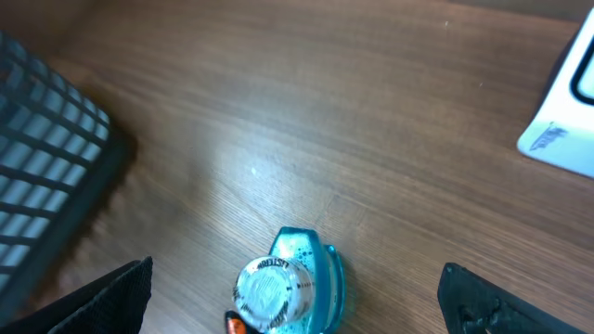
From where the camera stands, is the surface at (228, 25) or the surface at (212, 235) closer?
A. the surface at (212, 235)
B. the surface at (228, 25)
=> A
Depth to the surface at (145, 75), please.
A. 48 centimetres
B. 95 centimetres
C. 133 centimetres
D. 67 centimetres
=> A
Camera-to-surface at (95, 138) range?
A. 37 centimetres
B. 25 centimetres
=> A
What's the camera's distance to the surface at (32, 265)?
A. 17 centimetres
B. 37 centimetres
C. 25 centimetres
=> B
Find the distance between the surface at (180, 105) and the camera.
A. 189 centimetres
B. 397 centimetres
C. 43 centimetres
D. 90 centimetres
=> C
